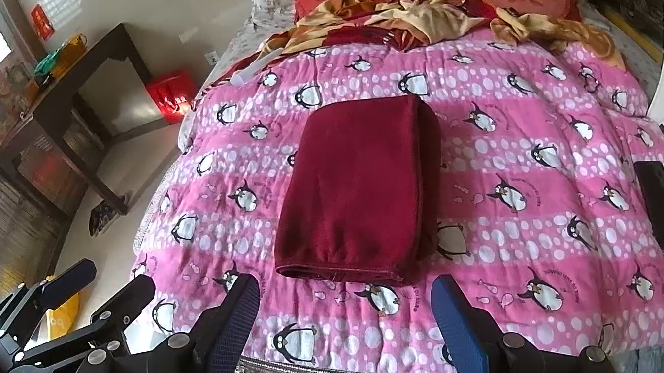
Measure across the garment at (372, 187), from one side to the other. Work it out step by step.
Real size ~ 19.6 cm
Edges: (290, 181), (438, 193)
Size in the image = sqrt((438 - 290)**2 + (193 - 181)**2) = 148 px
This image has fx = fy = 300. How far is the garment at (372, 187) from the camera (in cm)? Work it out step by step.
Distance from the camera = focal length * real size / size in the image = 300 * 19.6 / 148 = 39.7 cm
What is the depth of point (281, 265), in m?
0.351
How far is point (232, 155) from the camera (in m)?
0.501
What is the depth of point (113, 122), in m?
1.825
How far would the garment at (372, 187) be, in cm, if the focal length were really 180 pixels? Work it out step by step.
Distance from the camera = focal length * real size / size in the image = 180 * 19.6 / 148 = 23.8 cm
